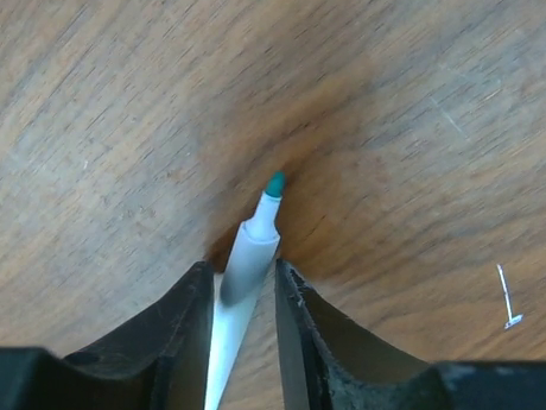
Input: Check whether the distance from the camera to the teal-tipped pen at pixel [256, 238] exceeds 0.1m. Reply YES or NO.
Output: YES.
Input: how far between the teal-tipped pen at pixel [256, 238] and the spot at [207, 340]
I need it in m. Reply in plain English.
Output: About 0.033m.
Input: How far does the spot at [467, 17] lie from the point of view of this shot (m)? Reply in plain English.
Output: Approximately 0.119m.
